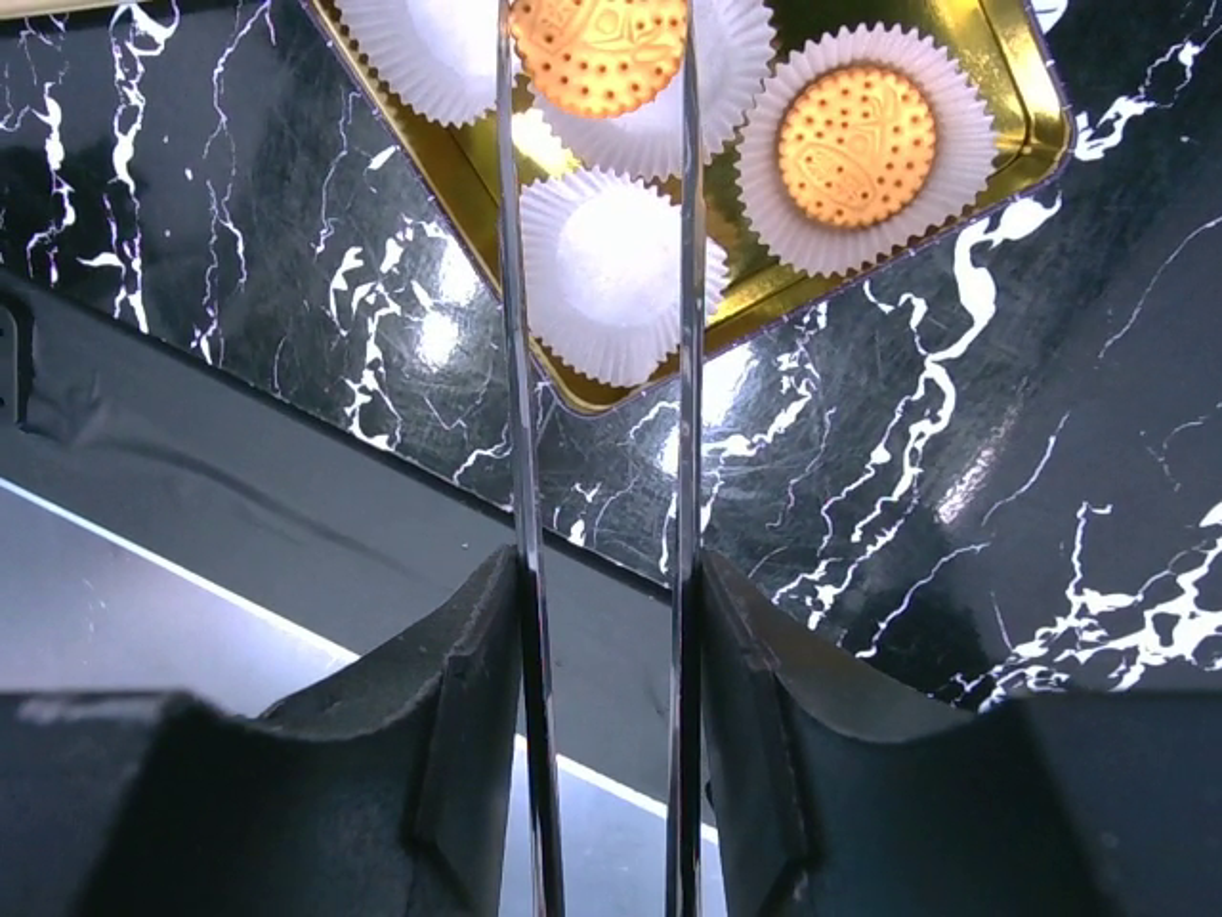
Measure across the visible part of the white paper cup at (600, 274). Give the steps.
True size ≈ 7.1 cm
Edges: (600, 170), (600, 381)
Size in the image = 381 - 170 = 211 px
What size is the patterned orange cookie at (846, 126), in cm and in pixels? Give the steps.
True size ≈ 4.7 cm
Edges: (821, 76), (891, 216)
Size in the image = √((891 - 821)² + (216 - 76)²) = 157 px
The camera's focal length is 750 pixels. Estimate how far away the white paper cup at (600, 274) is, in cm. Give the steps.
Depth = focal length × true size / size in the image = 750 × 7.1 / 211 = 25.2 cm
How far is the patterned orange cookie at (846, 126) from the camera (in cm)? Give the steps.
Depth = focal length × true size / size in the image = 750 × 4.7 / 157 = 22.5 cm
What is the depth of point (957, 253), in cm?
26.1
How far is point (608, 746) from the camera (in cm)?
39.3
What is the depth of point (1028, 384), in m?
0.274
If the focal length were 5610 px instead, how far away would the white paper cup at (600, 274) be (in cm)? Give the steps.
Depth = focal length × true size / size in the image = 5610 × 7.1 / 211 = 188.8 cm
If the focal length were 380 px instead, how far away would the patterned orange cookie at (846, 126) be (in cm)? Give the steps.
Depth = focal length × true size / size in the image = 380 × 4.7 / 157 = 11.4 cm
